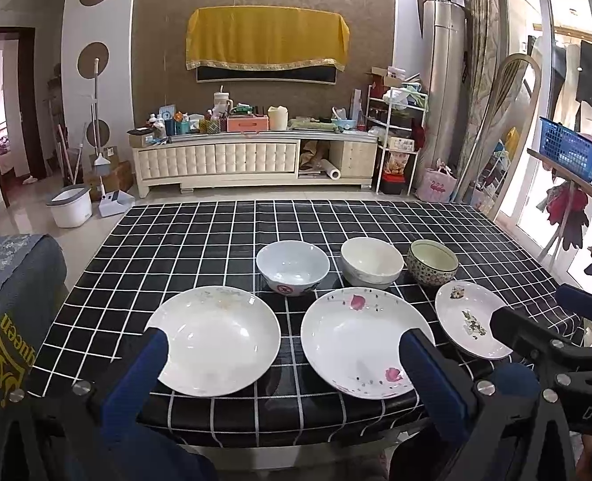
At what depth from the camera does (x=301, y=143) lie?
1.896m

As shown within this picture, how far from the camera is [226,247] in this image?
0.517 metres

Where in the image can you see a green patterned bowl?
[431,261]

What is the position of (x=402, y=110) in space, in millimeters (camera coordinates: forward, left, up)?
(1643, -745, 904)

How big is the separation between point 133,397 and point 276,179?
1.803 metres

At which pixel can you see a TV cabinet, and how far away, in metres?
(250, 158), 1.703 metres

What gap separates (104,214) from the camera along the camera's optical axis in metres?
1.401

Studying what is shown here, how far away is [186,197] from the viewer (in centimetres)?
168.2

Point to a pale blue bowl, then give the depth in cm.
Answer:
(293,266), 44.3 cm

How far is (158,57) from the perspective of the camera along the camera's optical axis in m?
1.461

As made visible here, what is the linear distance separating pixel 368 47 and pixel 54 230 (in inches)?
102.72

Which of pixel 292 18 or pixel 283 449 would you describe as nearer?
pixel 283 449

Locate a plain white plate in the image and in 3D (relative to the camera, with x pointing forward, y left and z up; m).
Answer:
(218, 339), at (0.327, 0.100, -0.129)

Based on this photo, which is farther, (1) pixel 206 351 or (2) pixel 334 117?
(2) pixel 334 117

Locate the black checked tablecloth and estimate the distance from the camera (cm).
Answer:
(198,235), 54.7 cm

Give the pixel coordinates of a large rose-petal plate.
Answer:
(360, 341)

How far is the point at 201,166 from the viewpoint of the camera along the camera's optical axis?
65.37 inches

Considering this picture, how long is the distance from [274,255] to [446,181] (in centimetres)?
184.5

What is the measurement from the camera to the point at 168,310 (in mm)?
333

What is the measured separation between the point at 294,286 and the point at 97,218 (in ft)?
5.369

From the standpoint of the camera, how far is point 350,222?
0.639 metres

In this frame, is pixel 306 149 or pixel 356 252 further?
pixel 306 149

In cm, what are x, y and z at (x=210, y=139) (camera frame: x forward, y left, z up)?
(156.0, 52.6, 63.2)
